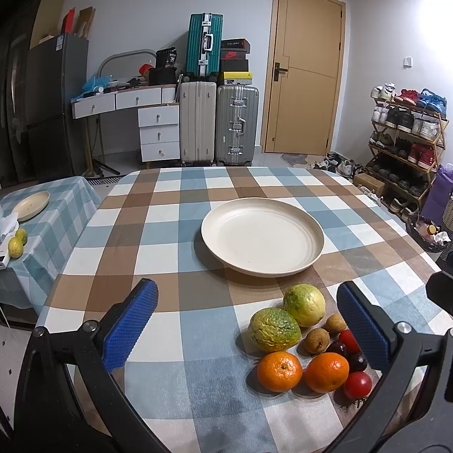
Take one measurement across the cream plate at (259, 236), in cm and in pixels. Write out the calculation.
True size ≈ 21.8 cm
Edges: (201, 228), (323, 246)
Size in pixels = sqrt((323 - 201)^2 + (246 - 228)^2) = 123 px
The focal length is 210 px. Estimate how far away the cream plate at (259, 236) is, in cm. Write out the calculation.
Distance from the camera = focal length * true size / size in pixels = 210 * 21.8 / 123 = 37.2 cm
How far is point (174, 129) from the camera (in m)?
1.89
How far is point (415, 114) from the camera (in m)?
1.26
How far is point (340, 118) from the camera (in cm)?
272.1
